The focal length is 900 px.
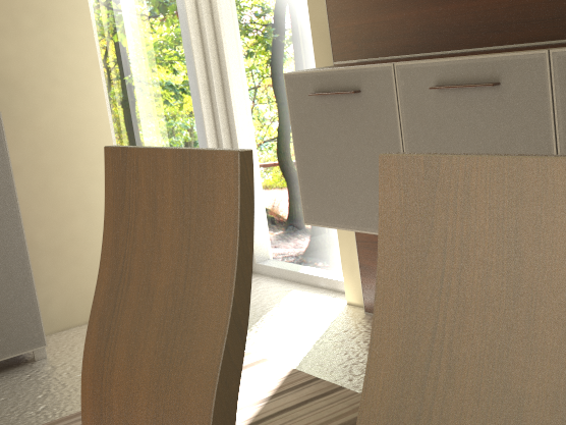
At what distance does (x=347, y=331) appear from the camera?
3569 millimetres

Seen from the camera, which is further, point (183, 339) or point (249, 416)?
point (249, 416)

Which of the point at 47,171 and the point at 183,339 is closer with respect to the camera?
the point at 183,339

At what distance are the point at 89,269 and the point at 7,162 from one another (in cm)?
76

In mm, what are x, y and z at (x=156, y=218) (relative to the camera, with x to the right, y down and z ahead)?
(-155, 8, 1136)

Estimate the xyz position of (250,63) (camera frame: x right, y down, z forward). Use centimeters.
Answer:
(-15, -72, 440)

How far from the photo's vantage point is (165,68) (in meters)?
4.51

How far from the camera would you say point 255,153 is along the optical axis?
454cm

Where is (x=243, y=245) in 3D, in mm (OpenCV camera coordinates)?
(-42, 35, 980)

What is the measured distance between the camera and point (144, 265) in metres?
1.16

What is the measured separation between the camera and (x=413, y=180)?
29.5 inches

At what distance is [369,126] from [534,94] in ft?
2.36

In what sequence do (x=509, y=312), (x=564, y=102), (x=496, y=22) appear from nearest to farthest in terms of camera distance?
(x=509, y=312)
(x=564, y=102)
(x=496, y=22)

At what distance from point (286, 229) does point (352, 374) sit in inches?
57.0

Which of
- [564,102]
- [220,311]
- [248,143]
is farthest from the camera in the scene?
[248,143]

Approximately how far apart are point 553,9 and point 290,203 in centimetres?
197

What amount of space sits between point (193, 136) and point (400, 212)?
154 inches

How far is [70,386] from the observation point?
11.2 ft

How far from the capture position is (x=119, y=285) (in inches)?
47.5

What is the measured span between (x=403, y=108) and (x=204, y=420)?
6.38 feet

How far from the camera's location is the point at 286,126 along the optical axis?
14.0ft

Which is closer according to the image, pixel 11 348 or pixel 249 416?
pixel 249 416

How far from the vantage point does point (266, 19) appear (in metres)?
4.21
